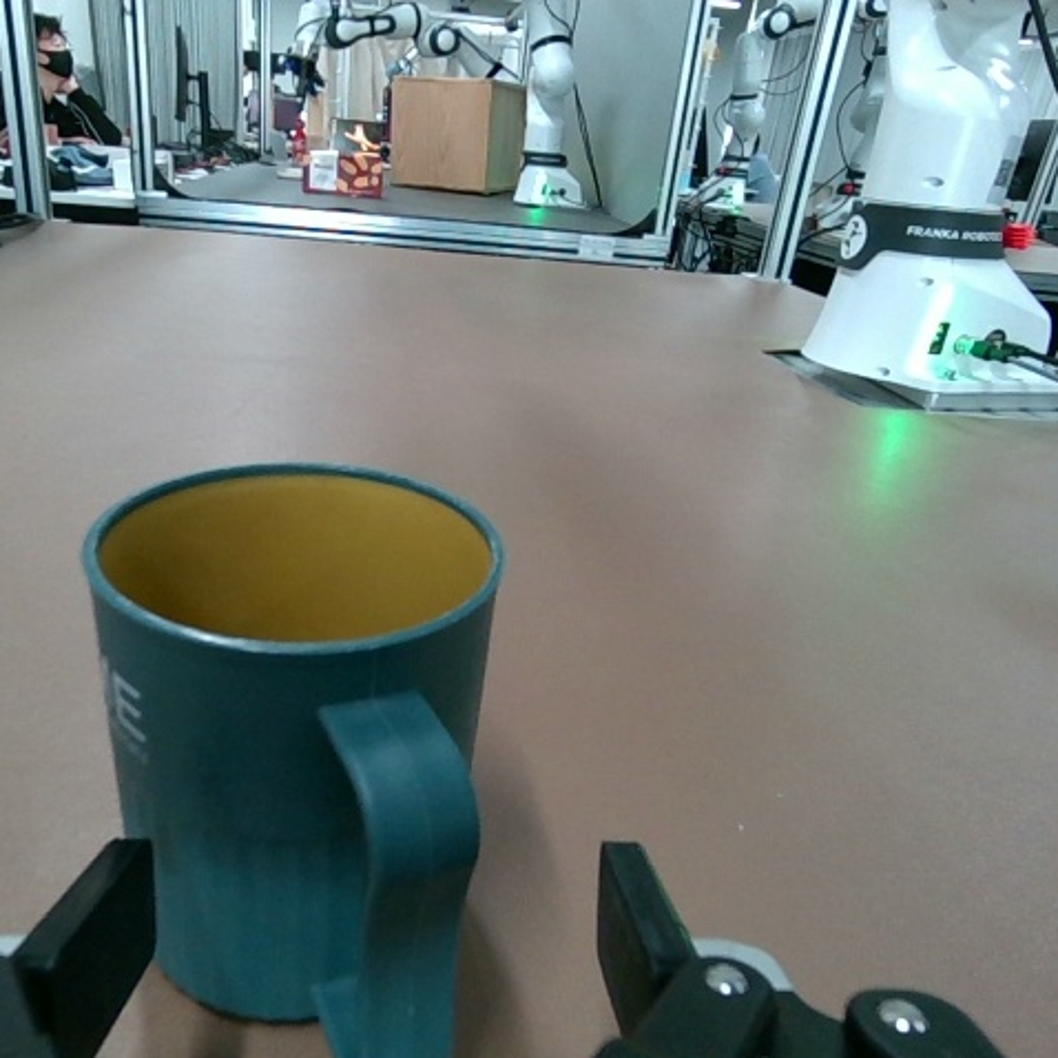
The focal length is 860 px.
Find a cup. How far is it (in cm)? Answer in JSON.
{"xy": [268, 731], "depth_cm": 13.9}
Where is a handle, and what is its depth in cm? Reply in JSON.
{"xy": [408, 851], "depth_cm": 12.7}
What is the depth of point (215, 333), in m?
0.730
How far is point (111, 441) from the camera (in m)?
0.478
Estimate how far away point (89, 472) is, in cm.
43.5
